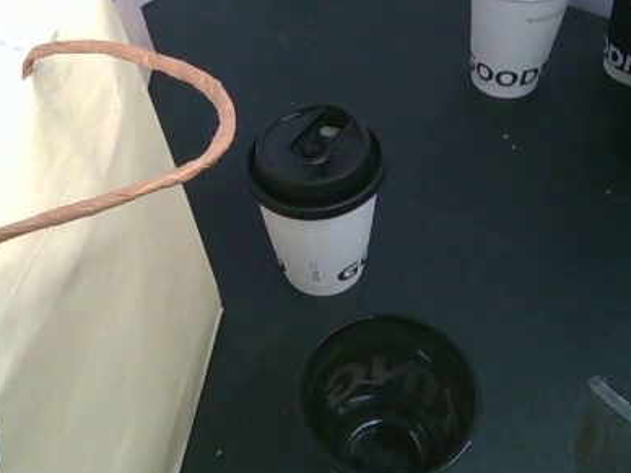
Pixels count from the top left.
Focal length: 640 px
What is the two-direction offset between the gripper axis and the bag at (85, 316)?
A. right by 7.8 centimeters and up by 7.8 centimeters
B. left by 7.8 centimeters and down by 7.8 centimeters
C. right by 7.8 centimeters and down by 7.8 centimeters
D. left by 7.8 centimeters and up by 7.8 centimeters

B

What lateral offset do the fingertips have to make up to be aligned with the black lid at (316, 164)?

Right by 1.7 centimeters

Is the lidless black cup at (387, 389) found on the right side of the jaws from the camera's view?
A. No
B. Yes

B

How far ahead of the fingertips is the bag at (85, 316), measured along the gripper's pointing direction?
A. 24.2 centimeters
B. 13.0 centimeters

B

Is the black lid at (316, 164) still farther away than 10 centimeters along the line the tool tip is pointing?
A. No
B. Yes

B

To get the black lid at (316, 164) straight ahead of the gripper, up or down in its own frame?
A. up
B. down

B

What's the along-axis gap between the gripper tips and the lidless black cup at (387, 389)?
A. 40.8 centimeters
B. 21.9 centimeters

B

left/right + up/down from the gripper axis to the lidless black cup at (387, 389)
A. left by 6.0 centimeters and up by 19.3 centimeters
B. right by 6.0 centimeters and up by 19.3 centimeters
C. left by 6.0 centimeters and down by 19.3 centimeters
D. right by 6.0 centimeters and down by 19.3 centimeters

D

